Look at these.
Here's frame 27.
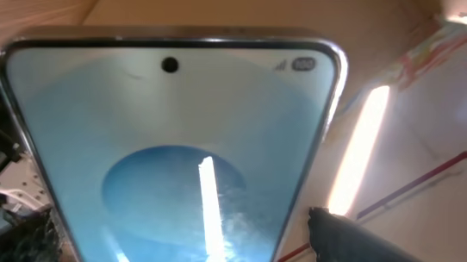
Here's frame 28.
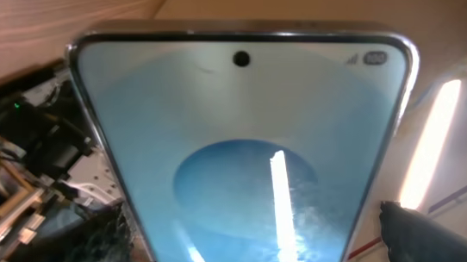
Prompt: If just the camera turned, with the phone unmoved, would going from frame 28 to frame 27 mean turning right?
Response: yes

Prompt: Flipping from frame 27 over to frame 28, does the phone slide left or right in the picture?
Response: right

